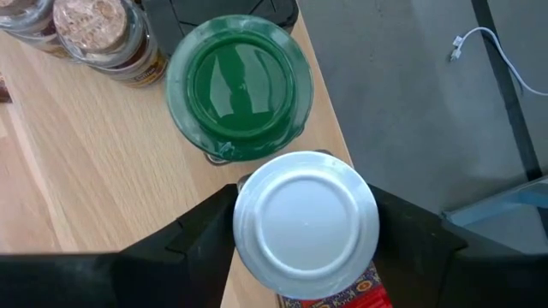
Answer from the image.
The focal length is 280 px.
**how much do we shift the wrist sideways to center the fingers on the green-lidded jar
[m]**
left: 0.020

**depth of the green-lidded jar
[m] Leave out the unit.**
0.082

